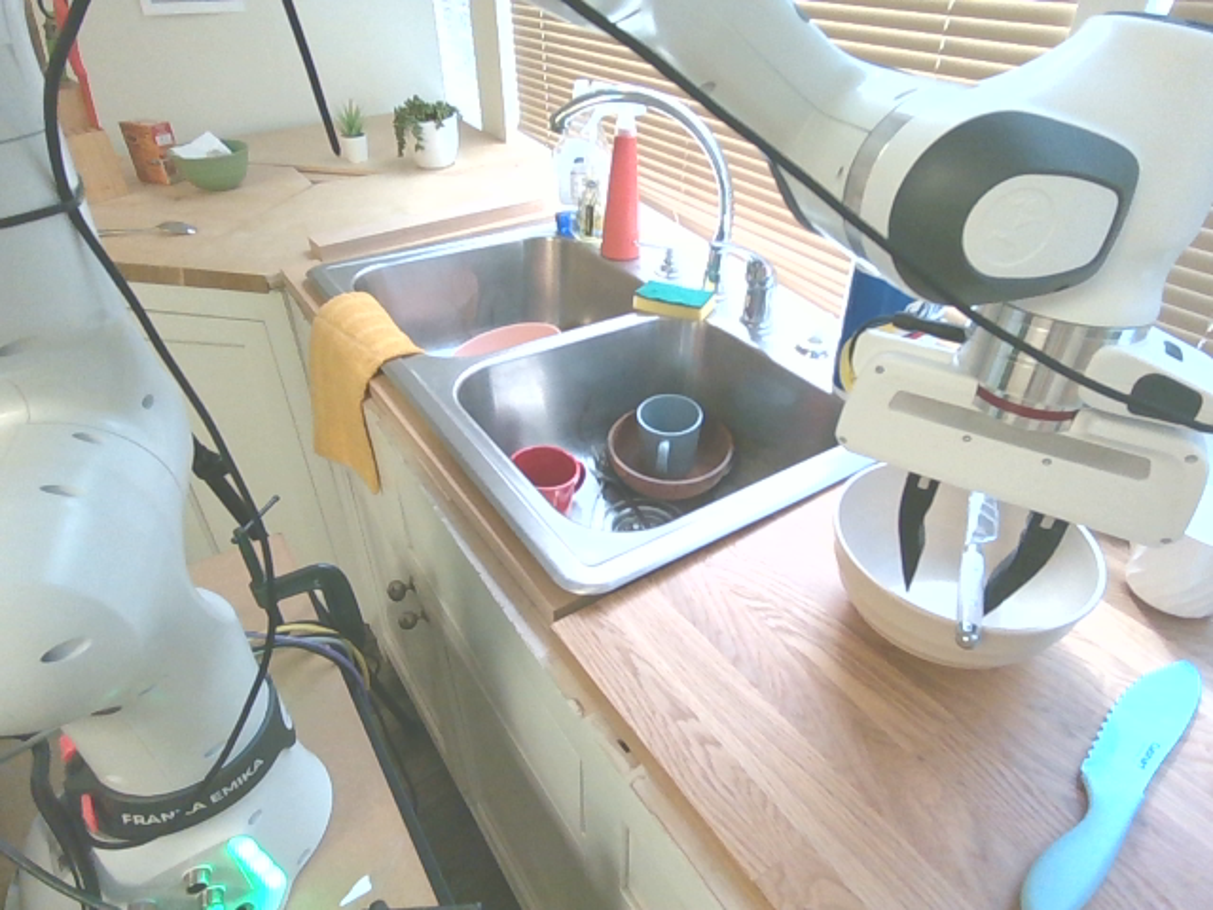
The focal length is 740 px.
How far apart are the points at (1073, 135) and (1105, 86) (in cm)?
3.1
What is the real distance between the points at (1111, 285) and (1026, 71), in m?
0.110
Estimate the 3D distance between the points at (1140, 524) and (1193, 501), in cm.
2.9
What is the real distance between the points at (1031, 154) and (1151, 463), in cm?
20.4
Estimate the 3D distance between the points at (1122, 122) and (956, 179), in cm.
8.0
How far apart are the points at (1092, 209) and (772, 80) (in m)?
0.166
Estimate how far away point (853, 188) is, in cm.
35.5
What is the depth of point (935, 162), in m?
0.311
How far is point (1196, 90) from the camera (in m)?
0.313
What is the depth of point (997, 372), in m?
0.402
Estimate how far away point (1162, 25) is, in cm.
31.0
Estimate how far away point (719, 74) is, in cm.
37.8
